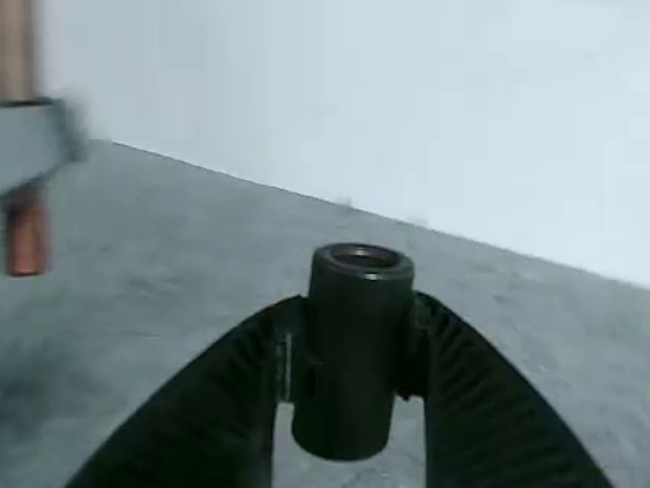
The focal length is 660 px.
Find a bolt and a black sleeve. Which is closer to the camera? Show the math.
Bolt: at (12, 84), depth ≈ 13.9 cm
Black sleeve: at (357, 340), depth ≈ 11.2 cm
Compare the depths: 11.2 < 13.9
Closer to the camera: black sleeve
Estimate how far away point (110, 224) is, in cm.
45.9
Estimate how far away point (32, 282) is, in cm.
38.6
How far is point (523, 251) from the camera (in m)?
0.482
